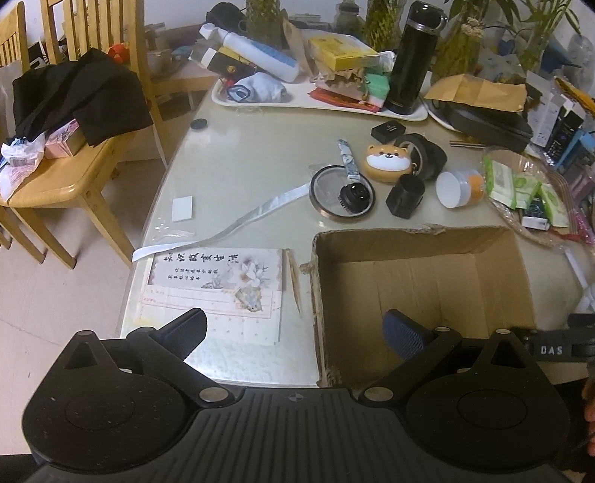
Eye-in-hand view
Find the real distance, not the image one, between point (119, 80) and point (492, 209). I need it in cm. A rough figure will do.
80
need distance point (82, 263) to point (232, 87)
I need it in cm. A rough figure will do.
77
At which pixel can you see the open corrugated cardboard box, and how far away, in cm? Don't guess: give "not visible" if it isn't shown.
(417, 282), 30 cm
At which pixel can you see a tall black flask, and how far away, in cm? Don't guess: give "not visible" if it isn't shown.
(412, 58), 39 cm
